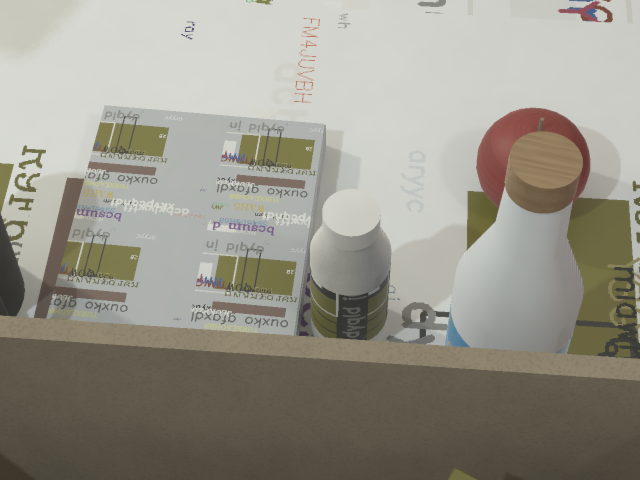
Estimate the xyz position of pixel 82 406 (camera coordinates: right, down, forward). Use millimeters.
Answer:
(-110, 77, 610)

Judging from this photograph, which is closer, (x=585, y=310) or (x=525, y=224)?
(x=525, y=224)

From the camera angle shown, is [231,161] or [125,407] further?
[231,161]

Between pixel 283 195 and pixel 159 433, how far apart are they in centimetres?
21.1

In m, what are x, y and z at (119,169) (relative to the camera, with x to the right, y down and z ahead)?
(-0.122, -0.043, 0.803)

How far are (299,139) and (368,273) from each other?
15.7 centimetres

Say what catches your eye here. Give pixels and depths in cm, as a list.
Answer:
- bottle (350, 269): 68.3 cm

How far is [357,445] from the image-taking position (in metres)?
0.62

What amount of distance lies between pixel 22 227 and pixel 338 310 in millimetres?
218

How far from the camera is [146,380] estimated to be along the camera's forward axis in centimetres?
58.4

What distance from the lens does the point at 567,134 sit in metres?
0.77

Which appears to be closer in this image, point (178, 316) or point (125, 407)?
point (125, 407)

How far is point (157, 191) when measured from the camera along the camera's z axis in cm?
79.4

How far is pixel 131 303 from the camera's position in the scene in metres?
0.75

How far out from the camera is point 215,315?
0.74 meters

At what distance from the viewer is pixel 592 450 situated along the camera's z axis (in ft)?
1.98

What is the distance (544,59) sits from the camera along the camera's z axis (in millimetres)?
882

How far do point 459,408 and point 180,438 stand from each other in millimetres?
138
